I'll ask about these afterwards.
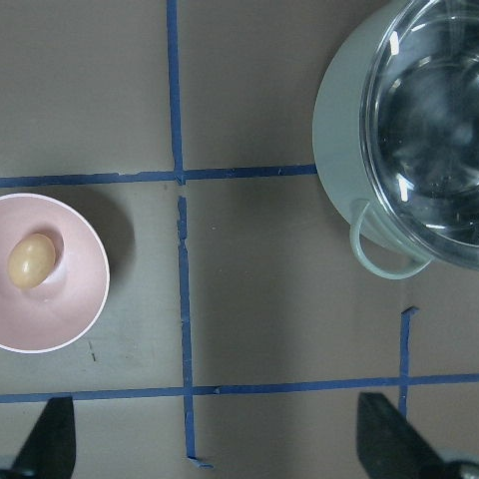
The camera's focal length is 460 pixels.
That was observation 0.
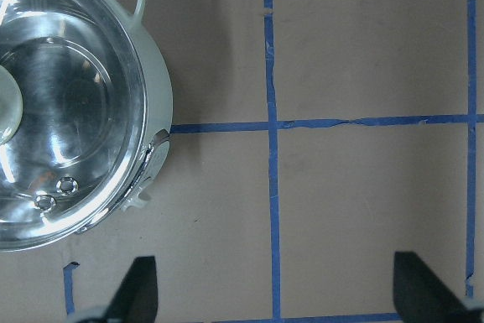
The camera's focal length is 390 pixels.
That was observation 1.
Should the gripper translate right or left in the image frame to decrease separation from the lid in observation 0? right
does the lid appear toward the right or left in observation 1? left
